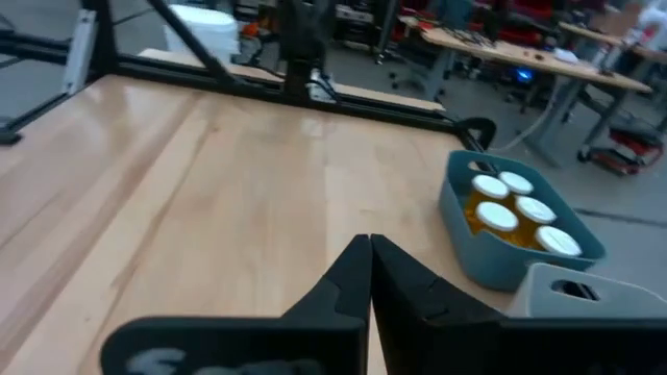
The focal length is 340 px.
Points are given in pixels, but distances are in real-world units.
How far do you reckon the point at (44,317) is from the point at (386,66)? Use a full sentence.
The actual distance between the point at (44,317) and the point at (386,66) is close to 3.98 m.
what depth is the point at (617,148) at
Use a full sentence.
The range from the camera to the point at (617,148) is 3.23 m.
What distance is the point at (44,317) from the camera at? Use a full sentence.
The z-distance from the camera to the point at (44,317) is 0.27 m.
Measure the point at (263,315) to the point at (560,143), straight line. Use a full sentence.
The estimated distance from the point at (560,143) to the point at (263,315) is 3.83 m.
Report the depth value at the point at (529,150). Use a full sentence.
Seen from the camera, the point at (529,150) lies at a depth of 3.03 m.
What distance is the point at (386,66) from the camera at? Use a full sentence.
The photo places the point at (386,66) at a depth of 3.86 m.
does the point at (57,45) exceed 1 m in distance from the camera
no
